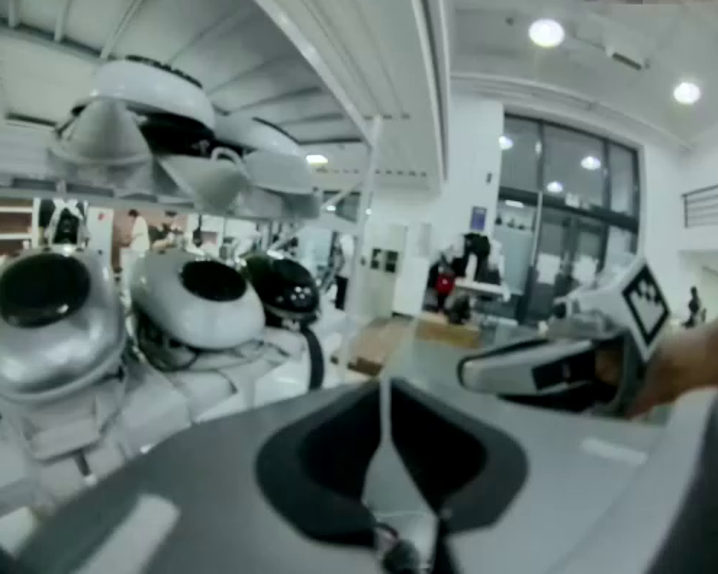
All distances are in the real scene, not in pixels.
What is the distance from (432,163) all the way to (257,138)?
3.08 metres

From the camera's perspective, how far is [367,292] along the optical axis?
3.68 m

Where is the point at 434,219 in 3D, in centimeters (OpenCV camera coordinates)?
(138.2, -124.7, 374.7)

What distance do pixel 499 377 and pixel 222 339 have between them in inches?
20.62

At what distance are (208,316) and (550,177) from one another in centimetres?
528.2

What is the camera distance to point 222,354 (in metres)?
0.47

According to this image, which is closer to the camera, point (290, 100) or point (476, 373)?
point (476, 373)

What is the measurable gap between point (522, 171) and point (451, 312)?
3.25m

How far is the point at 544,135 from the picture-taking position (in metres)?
2.90

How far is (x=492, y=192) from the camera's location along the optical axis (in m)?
3.31

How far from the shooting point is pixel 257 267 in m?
0.80

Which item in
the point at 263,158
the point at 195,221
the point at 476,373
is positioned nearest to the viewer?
the point at 476,373

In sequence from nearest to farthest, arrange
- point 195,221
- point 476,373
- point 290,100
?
point 476,373 < point 290,100 < point 195,221

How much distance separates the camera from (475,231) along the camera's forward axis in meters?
3.52

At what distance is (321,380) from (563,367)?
2.334 ft

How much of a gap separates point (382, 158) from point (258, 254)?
3.24 m

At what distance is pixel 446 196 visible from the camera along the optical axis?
3621mm

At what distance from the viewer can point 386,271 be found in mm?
3574

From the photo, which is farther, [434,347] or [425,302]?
[425,302]

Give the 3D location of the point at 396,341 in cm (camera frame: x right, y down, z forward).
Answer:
(48.1, 71.2, 277.0)

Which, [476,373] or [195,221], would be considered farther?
[195,221]

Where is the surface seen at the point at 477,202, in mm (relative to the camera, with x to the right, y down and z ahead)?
(2143, -1539, 3430)

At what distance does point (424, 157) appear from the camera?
8.937 feet
